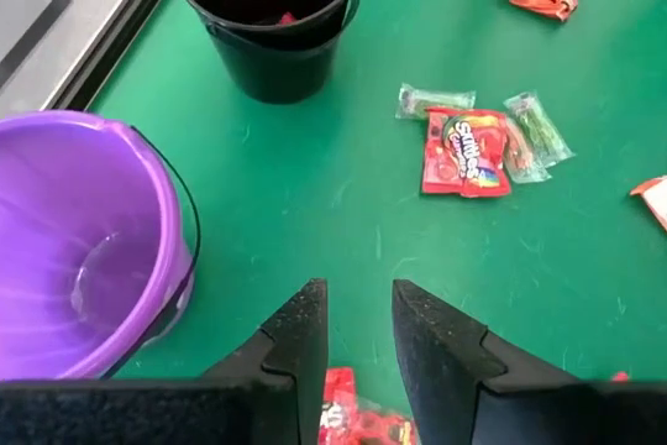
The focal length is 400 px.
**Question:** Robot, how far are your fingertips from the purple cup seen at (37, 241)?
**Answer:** 30 centimeters.

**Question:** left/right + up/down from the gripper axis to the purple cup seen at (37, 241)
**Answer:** 23 centimeters to the left, 6 centimeters down.

